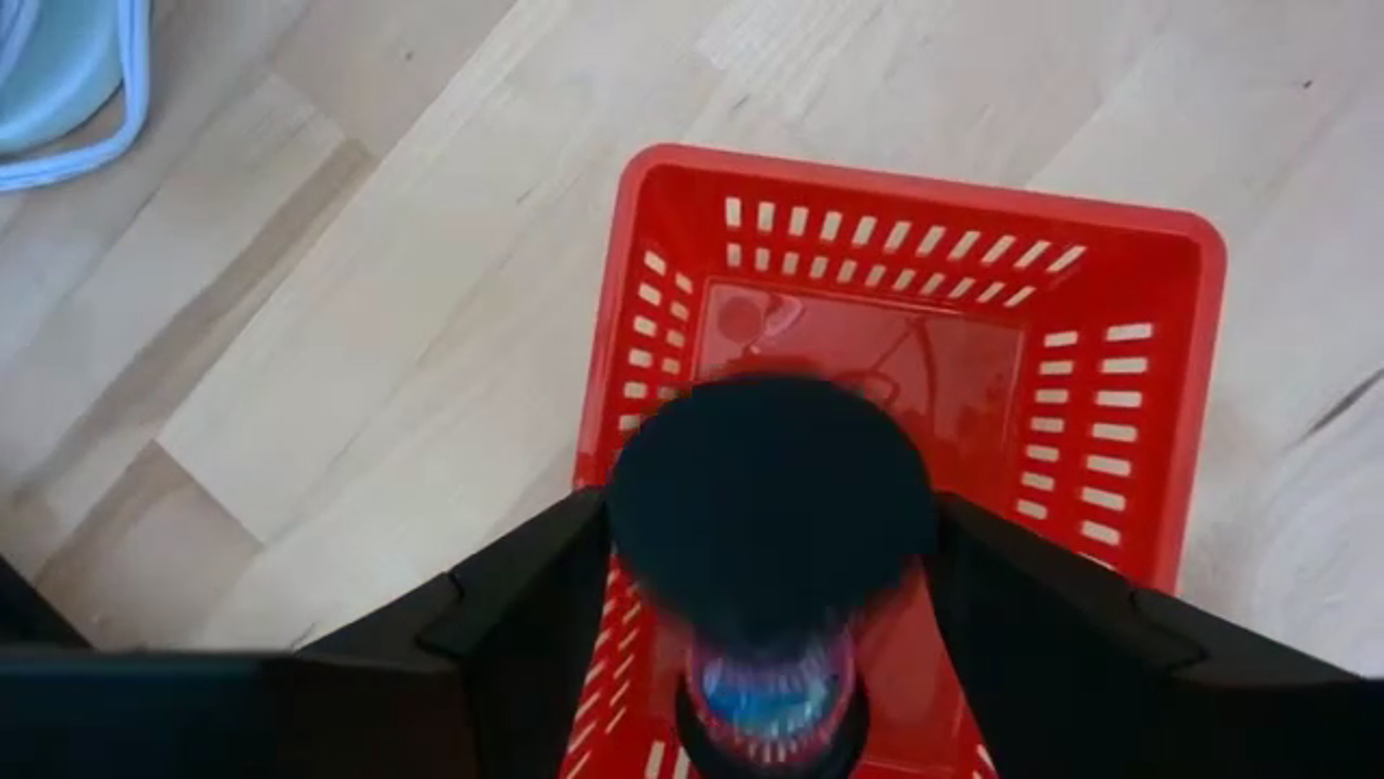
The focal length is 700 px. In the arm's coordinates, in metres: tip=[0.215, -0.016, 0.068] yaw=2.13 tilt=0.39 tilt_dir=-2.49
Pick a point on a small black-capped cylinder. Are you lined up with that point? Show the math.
Small black-capped cylinder: pixel (766, 520)
Spot straight below the gripper: (763, 519)
Error right in the picture ≈ -0.001 m
Error up in the picture ≈ 0.003 m
Picture right, in the arm's axes = (cos(yaw), sin(yaw)) = (cos(2.13), sin(2.13)) = (-0.531, 0.848)
Picture up, in the arm's axes = (-sin(yaw), cos(yaw)) = (-0.848, -0.531)
Move = error right · picture right + error up · picture up = -0.001 · (-0.531, 0.848) + 0.003 · (-0.848, -0.531) = (-0.002, -0.002) m
Goal = tip + move = (0.215, -0.016) + (-0.002, -0.002) = (0.213, -0.018) m
Distance to move = √((-0.002)² + (-0.002)²) = 0.003 m
Lined up (within 0.02 m)? 0.003 < 0.02, so yes
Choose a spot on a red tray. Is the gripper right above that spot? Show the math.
Red tray: pixel (1125, 282)
Spot straight below the gripper: (763, 519)
Error right in the picture ≈ 0.077 m
Error up in the picture ≈ 0.044 m
Picture right, in the arm's axes = (cos(yaw), sin(yaw)) = (cos(2.13), sin(2.13)) = (-0.531, 0.848)
Picture up, in the arm's axes = (-sin(yaw), cos(yaw)) = (-0.848, -0.531)
Move = error right · picture right + error up · picture up = 0.077 · (-0.531, 0.848) + 0.044 · (-0.848, -0.531) = (-0.078, 0.042) m
Goal = tip + move = (0.215, -0.016) + (-0.078, 0.042) = (0.137, 0.026) m
Distance to move = √((-0.078)² + 0.042²) = 0.089 m
Lined up (within 0.02 m)? 0.089 ≥ 0.02, so no
